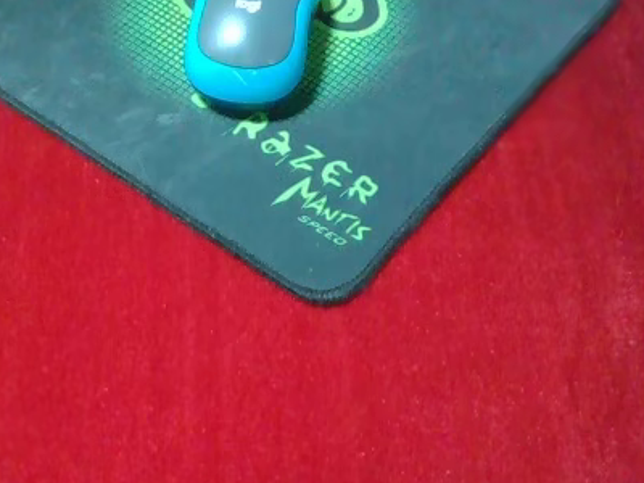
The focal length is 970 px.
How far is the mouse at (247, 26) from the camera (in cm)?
43.3
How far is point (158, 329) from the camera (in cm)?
39.3
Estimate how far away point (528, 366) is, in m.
0.382
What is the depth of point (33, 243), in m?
0.415
